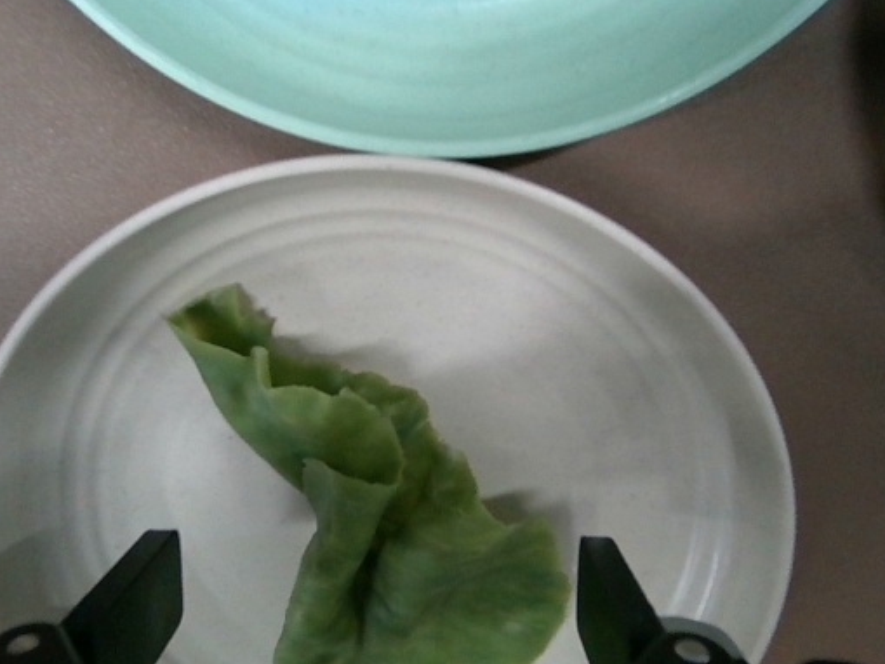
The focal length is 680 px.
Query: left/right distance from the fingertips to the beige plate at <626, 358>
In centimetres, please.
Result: Right 5.9 centimetres.
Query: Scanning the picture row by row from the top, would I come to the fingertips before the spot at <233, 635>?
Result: Yes.
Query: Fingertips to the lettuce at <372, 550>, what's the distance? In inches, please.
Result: 0.3 inches.
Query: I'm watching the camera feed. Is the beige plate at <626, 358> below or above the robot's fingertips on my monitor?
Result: Above.
